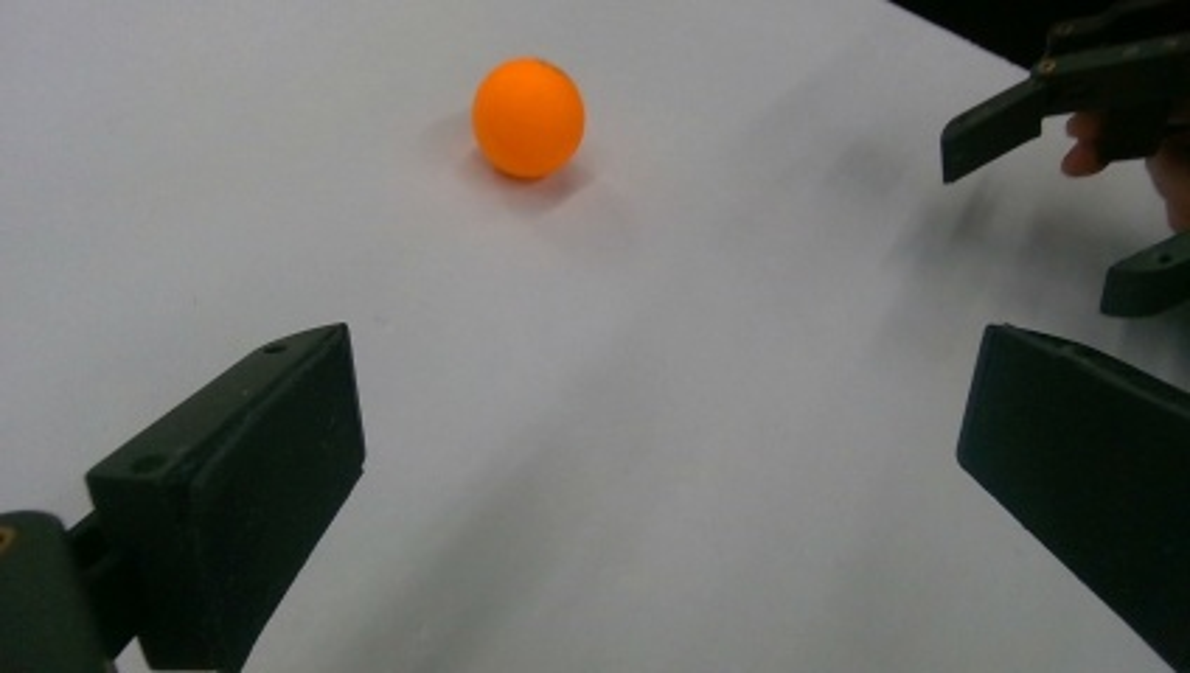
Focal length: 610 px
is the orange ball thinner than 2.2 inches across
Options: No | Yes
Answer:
Yes
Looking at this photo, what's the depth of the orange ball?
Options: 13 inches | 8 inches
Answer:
8 inches
